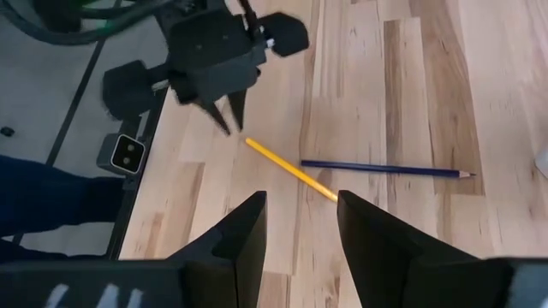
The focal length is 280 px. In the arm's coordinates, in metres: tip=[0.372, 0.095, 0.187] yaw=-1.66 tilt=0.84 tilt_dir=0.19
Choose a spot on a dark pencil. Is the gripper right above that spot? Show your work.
Dark pencil: at (351, 166)
Going straight down, the gripper lands at: (345, 252)
Gap right in the picture ~ 0.014 m
Gap up in the picture ~ 0.090 m
Picture right, in the arm's axes = (cos(yaw), sin(yaw)) = (cos(-1.66), sin(-1.66)) = (-0.089, -0.996)
Picture up, in the arm's axes = (-sin(yaw), cos(yaw)) = (0.996, -0.089)
Move = gap right * picture right + gap up * picture up = 0.014 * (-0.089, -0.996) + 0.090 * (0.996, -0.089) = (0.088, -0.022) m
New position = tip + move = (0.372, 0.095) + (0.088, -0.022) = (0.460, 0.073) m
Length of the move = sqrt(0.088**2 + (-0.022)**2) = 0.091 m
Lined up (within 0.02 m)? 0.091 >= 0.02, so no
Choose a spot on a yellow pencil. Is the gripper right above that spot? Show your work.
Yellow pencil: at (301, 175)
Going straight down, the gripper lands at: (345, 252)
Gap right in the picture ~ -0.041 m
Gap up in the picture ~ 0.083 m
Picture right, in the arm's axes = (cos(yaw), sin(yaw)) = (cos(-1.66), sin(-1.66)) = (-0.089, -0.996)
Picture up, in the arm's axes = (-sin(yaw), cos(yaw)) = (0.996, -0.089)
Move = gap right * picture right + gap up * picture up = -0.041 * (-0.089, -0.996) + 0.083 * (0.996, -0.089) = (0.086, 0.033) m
New position = tip + move = (0.372, 0.095) + (0.086, 0.033) = (0.458, 0.128) m
Length of the move = sqrt(0.086**2 + 0.033**2) = 0.092 m
Lined up (within 0.02 m)? 0.092 >= 0.02, so no
